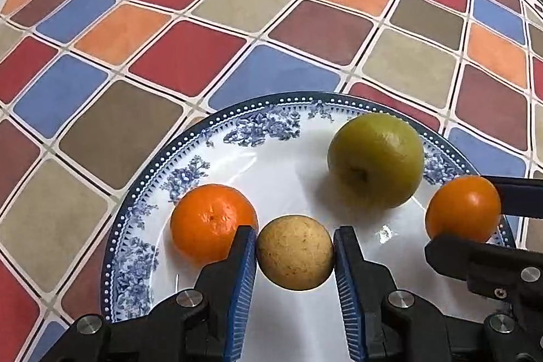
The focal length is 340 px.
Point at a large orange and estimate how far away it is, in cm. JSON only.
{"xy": [205, 219], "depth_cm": 13.7}
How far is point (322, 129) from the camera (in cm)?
19.7
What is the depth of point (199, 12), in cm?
26.3
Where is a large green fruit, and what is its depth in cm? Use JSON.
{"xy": [376, 155], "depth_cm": 15.0}
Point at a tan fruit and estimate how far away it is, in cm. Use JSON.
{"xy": [293, 249], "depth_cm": 10.7}
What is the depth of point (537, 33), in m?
0.308
